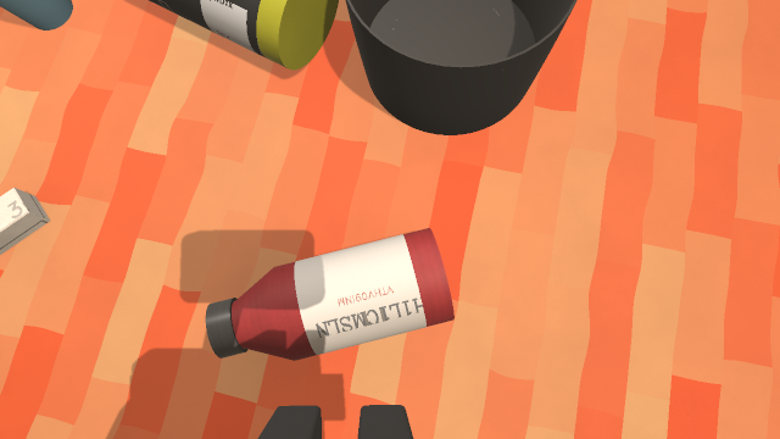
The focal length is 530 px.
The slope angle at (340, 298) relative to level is 7 deg.
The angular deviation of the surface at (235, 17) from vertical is 29 deg.
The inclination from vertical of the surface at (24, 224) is 0 deg.
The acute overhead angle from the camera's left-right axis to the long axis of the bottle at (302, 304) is 14 deg.
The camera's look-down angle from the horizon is 75 deg.
